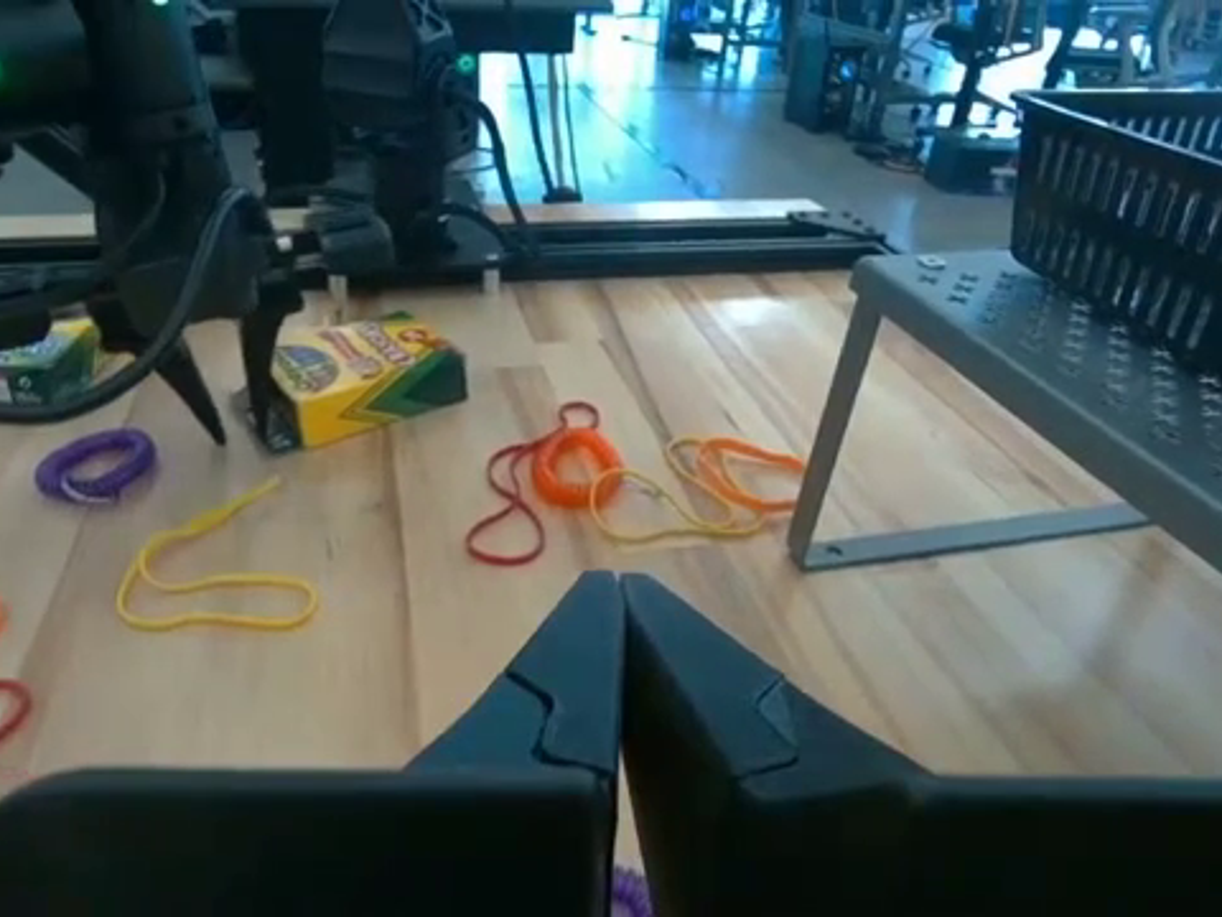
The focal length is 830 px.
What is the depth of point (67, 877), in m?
0.034
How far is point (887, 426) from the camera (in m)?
0.461
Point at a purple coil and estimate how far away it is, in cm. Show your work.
Location: (126, 441)
Edges: (39, 466), (154, 466)
Span in the image = 154 - 39 = 115 px
Real span ≈ 5.3 cm
Depth = focal length × real span / span in the image = 830 × 5.3 / 115 = 38.3 cm
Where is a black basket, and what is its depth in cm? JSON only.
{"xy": [1182, 187], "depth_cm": 21.0}
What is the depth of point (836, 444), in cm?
32.2
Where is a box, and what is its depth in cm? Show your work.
Location: (367, 373)
Edges: (275, 392), (464, 364)
Span in the image = √((464 - 275)² + (392 - 364)²) = 191 px
Real span ≈ 10.0 cm
Depth = focal length × real span / span in the image = 830 × 10.0 / 191 = 43.5 cm
